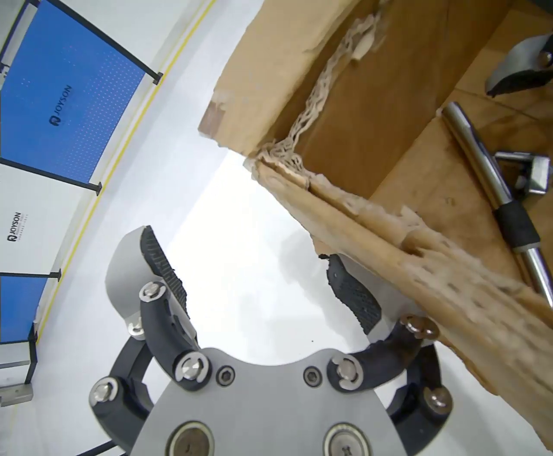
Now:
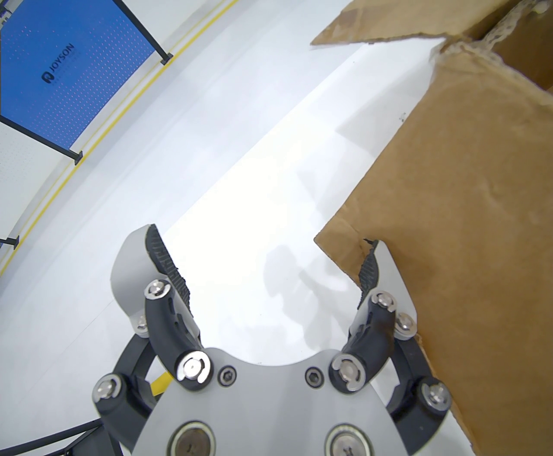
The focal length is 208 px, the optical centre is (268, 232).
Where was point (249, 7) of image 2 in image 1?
[225, 8]
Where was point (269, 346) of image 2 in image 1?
[260, 338]
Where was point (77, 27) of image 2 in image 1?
[70, 68]
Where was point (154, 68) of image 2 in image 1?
[149, 89]
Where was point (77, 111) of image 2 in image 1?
[88, 146]
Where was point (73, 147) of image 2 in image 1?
[92, 180]
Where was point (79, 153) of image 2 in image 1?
[98, 184]
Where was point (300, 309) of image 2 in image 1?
[283, 301]
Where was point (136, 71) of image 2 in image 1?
[132, 97]
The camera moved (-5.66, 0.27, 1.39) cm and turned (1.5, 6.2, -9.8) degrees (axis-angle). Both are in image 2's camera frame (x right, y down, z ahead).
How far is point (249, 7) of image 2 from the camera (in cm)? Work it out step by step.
Same point in image 1: (225, 8)
Lens distortion: too large to triangulate
Estimated depth ~ 170.6 cm
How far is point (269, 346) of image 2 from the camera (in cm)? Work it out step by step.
Same point in image 1: (260, 338)
Lens distortion: small
Corrected for the turn = (260, 338) rotated by (-1.5, -6.2, 9.8) degrees = (218, 342)
Disparity in x = 218 - 269 = -51 px
Pixels from centre = 218 - 268 = -50 px
Depth = (focal length * move right - pixels from centre * move ahead) / disparity = (208 * (-5.66) - (-50) * 1.39) / (-51) = (-1177.28 - (-69.5)) / (-51) = -1107.78 / (-51) = 21.7 cm
